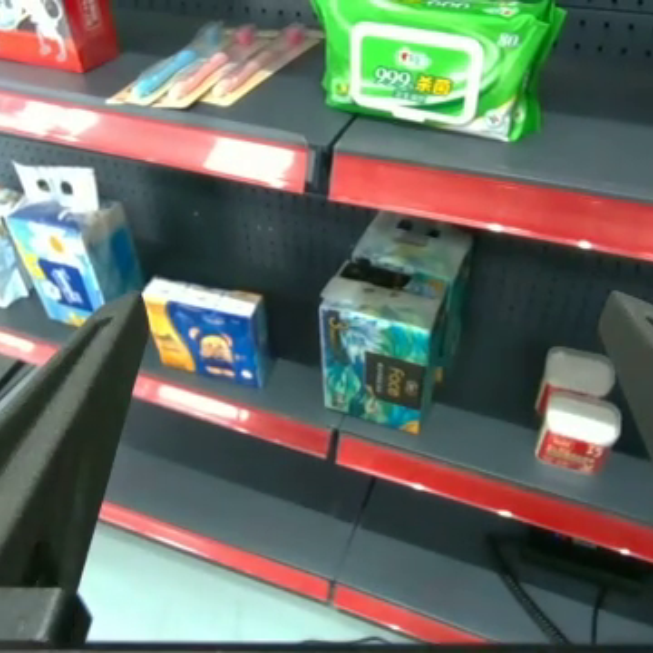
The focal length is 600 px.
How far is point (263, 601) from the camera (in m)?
1.066
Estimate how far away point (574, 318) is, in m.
0.856
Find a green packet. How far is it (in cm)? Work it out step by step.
Pixel: (432, 60)
Edge pixels: (327, 70), (539, 70)
Size in the image = 539 - 327 = 212 px
Physical size: about 18.2 cm
Depth = focal length * physical size / size in the image = 600 * 18.2 / 212 = 51.5 cm
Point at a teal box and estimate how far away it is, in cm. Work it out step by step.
Pixel: (73, 243)
Edge pixels: (29, 274), (128, 231)
Size in the image = sqrt((128 - 29)^2 + (274 - 231)^2) = 108 px
Physical size: about 15.3 cm
Depth = focal length * physical size / size in the image = 600 * 15.3 / 108 = 85.0 cm
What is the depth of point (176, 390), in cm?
82.6
